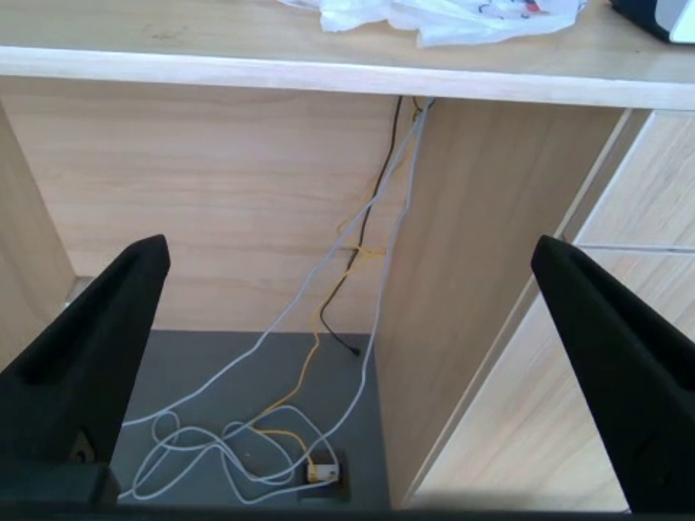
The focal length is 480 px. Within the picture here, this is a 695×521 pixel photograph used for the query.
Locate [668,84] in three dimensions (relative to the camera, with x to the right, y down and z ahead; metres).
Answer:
(0.202, -0.111, 0.326)

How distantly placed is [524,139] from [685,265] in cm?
18.8

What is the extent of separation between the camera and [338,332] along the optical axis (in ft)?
4.289

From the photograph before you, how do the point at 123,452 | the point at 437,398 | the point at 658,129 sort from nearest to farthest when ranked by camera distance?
1. the point at 658,129
2. the point at 437,398
3. the point at 123,452

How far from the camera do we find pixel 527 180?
517mm

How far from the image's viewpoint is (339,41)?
0.323 m

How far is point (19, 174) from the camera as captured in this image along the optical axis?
88.1cm

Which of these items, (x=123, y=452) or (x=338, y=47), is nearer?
(x=338, y=47)

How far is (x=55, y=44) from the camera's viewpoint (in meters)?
0.288

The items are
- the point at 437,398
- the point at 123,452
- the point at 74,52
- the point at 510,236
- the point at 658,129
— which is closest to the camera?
the point at 74,52

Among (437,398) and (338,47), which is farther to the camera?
(437,398)

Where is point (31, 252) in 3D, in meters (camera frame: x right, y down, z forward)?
(-0.618, -0.015, 0.925)

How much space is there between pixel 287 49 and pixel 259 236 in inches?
30.58

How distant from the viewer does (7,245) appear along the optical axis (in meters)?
0.852

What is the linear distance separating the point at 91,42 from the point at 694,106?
0.385 meters

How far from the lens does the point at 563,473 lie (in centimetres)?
81.0

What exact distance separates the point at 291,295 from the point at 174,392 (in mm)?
369

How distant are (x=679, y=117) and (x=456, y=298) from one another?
40.0cm

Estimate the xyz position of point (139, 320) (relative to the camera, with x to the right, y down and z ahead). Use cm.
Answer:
(-4.8, 1.4, 11.1)

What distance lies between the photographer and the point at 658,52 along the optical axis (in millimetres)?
368

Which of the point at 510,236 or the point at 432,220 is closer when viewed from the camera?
the point at 510,236

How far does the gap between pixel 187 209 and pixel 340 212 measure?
0.318 meters

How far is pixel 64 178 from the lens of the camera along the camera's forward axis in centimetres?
93.7
